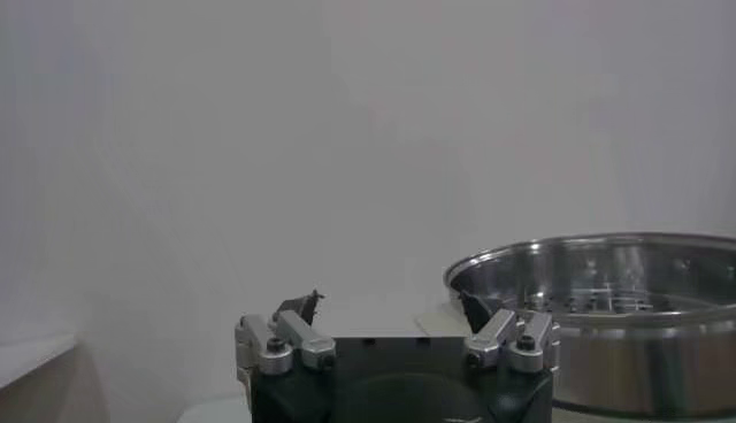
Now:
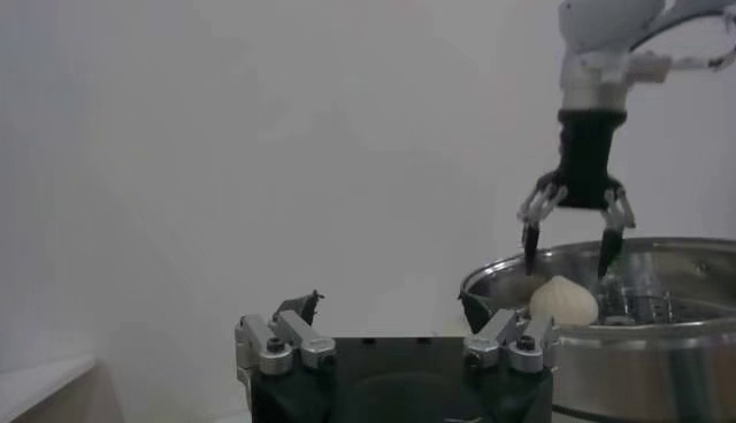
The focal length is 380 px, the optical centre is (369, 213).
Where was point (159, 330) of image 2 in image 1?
[142, 313]
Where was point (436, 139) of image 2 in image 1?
[428, 129]
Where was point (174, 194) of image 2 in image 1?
[160, 176]
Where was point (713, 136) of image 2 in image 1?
[705, 136]
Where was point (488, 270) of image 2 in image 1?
[473, 261]
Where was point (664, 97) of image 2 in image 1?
[658, 95]
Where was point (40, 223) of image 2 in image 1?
[22, 200]
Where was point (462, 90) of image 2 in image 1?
[457, 80]
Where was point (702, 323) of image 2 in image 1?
[680, 313]
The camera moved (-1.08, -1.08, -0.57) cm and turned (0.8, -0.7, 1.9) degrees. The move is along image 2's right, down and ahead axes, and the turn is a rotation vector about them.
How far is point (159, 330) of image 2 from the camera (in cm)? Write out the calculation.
Same point in image 1: (142, 313)
Lens distortion: small
Corrected for the turn = (142, 313) rotated by (-0.8, 0.7, -1.9) degrees = (151, 325)
Shift in x = 151 - 159 = -8 px, too small to triangulate
Depth ~ 67.7 cm
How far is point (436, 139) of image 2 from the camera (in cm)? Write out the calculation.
Same point in image 1: (428, 129)
Lens distortion: small
Corrected for the turn = (428, 129) rotated by (-0.8, 0.7, -1.9) degrees = (430, 132)
Shift in y = 132 - 139 = -7 px, too small to triangulate
Depth ~ 68.4 cm
